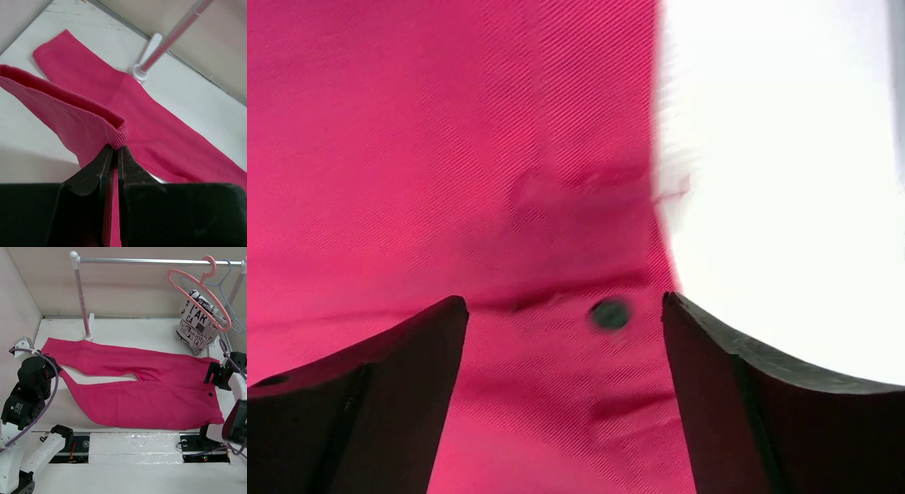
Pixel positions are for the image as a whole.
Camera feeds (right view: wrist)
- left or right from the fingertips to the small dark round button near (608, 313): Right
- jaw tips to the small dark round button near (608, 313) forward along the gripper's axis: 26 millimetres
